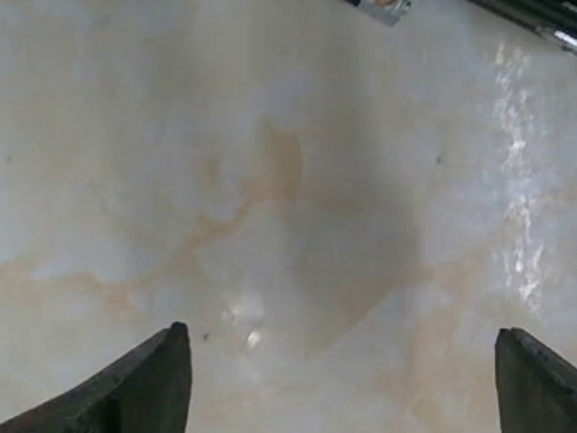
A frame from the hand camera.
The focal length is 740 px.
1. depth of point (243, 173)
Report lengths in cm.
18.2 centimetres
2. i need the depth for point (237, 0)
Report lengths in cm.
17.2 centimetres
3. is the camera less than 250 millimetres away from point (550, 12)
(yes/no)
yes
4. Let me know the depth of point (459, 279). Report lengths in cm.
18.8 centimetres
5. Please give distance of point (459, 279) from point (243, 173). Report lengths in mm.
61 millimetres
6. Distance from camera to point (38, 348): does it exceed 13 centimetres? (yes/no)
yes
